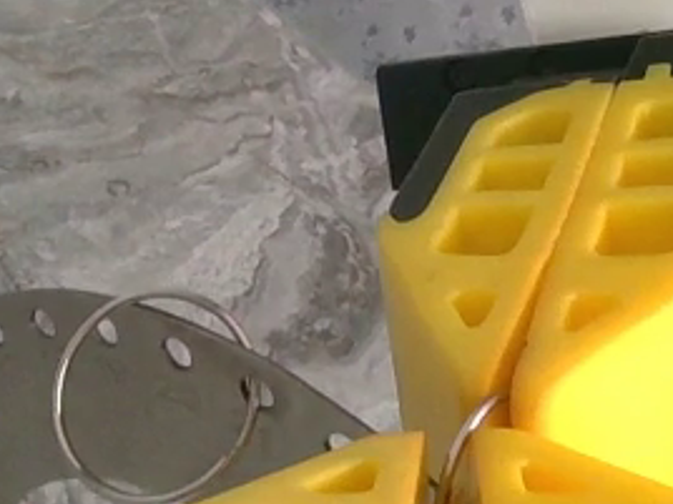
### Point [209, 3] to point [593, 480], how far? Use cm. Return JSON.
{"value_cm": 66.1}

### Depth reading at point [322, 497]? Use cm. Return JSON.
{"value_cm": 7.9}

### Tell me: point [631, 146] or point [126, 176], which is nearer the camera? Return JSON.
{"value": "point [631, 146]"}

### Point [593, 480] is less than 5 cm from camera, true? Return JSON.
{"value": false}

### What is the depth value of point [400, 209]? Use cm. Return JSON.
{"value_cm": 13.0}

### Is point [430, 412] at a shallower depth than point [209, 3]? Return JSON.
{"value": true}

